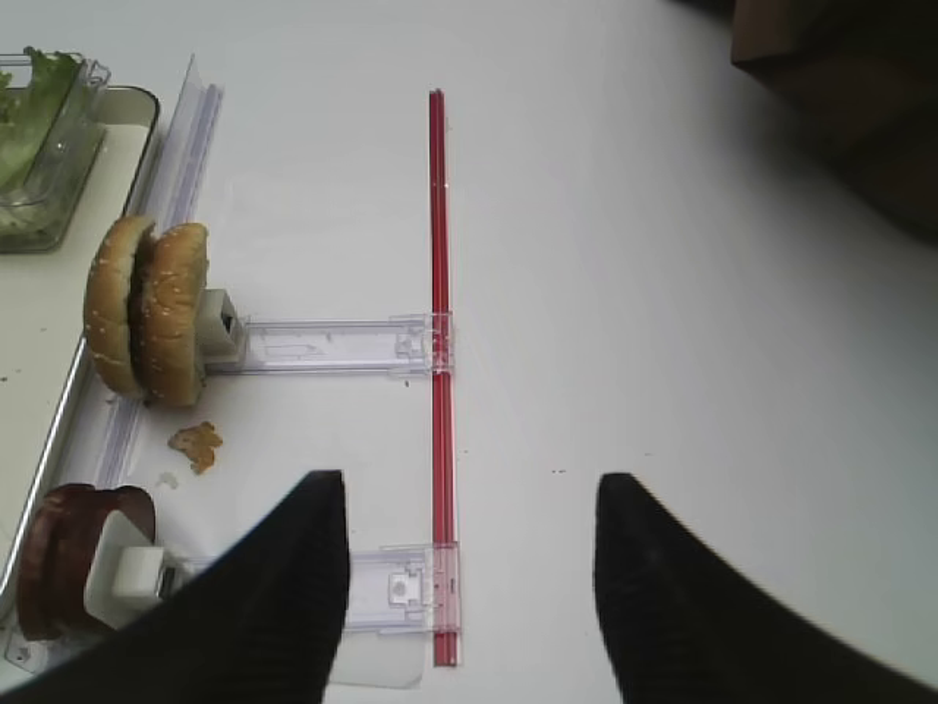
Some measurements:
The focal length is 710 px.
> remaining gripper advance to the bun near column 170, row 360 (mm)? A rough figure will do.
200 millimetres
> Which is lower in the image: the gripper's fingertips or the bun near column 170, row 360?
The gripper's fingertips
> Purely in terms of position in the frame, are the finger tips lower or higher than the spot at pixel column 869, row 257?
Lower
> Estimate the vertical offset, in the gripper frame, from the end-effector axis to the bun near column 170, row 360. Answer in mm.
59 millimetres down
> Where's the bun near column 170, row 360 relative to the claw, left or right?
Left
